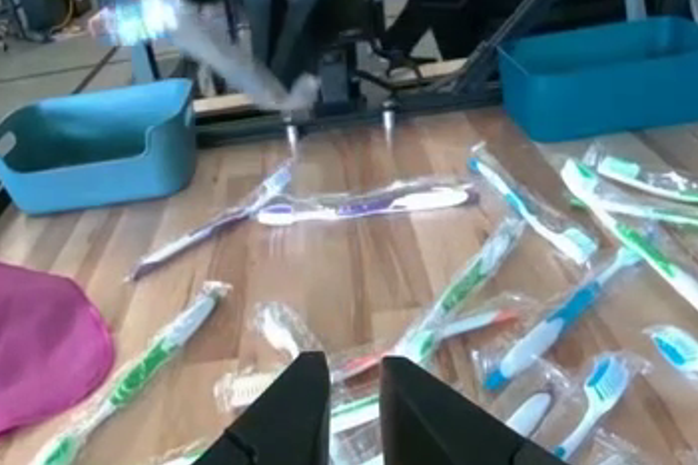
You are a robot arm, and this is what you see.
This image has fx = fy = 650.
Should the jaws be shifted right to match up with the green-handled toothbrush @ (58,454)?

no

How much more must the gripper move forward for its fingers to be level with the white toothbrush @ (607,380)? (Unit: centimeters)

20.8 centimeters

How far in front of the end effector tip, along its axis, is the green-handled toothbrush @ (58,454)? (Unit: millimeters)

214 millimeters

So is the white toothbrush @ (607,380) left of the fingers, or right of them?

right

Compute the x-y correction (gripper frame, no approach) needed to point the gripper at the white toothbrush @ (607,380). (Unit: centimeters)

right by 15.4 centimeters, down by 10.8 centimeters

